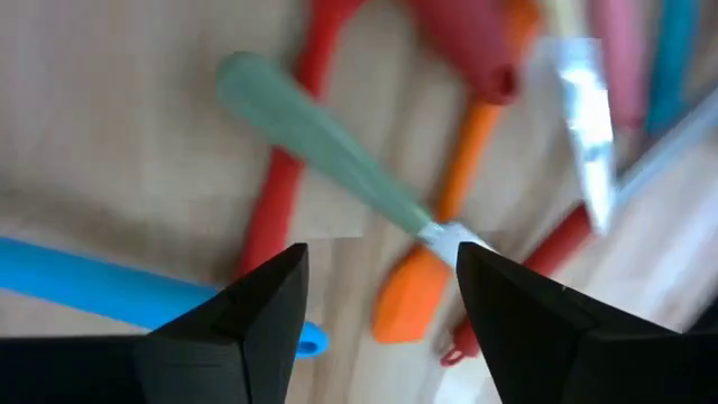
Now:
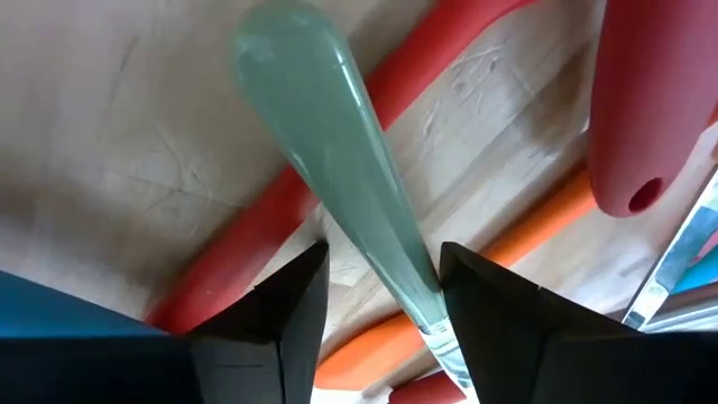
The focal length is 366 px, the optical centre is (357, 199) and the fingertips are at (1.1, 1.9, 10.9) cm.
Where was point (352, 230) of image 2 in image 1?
[347, 183]
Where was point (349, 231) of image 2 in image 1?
[345, 184]
